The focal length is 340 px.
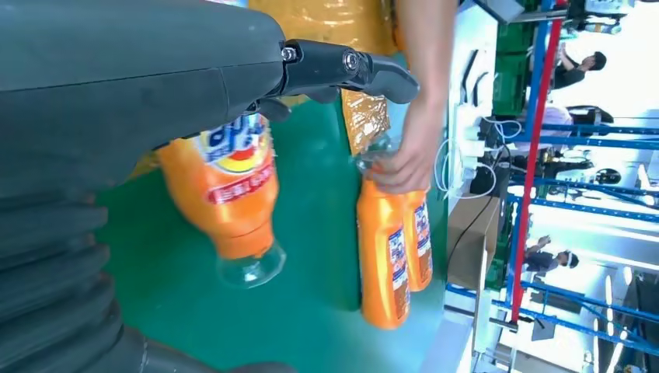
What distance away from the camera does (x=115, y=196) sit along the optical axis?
232 millimetres

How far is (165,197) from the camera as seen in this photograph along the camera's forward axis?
0.26 metres
